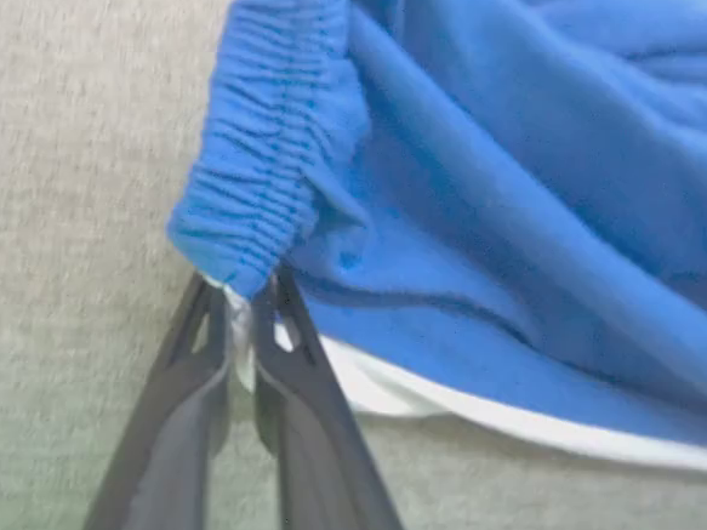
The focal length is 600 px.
Ranking the point at [485, 437] and the point at [252, 107] by depth, the farther comes out as the point at [485, 437].
From the viewpoint of this photo, the point at [53, 188] is 5 in away.
Relative to the gathered blue cuff seen at [271, 135], the point at [155, 18] is further back by 3 in.
In the real scene, the gathered blue cuff seen at [271, 135] and the point at [53, 188] are separated by 3 in, point to point.
Between the point at [243, 189] and the point at [12, 231], the lens is nearest to the point at [243, 189].
